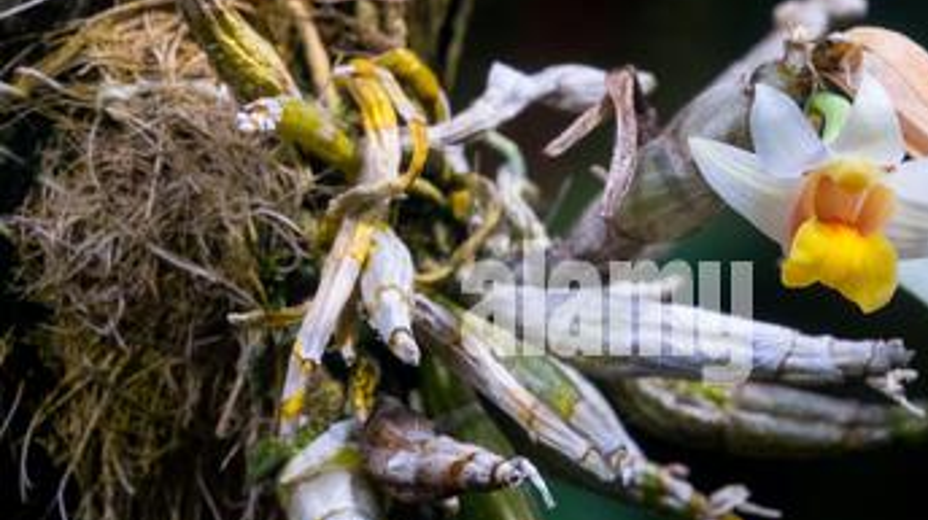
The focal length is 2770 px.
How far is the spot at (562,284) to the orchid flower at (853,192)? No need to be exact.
Somewhere around 6 cm.
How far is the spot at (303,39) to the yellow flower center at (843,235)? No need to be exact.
Somewhere around 11 cm.
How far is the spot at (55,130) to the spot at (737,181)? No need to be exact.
Somewhere around 11 cm.
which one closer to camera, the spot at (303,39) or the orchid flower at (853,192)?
the orchid flower at (853,192)
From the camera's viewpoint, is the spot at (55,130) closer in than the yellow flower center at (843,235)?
no
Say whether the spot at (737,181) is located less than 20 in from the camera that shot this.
yes
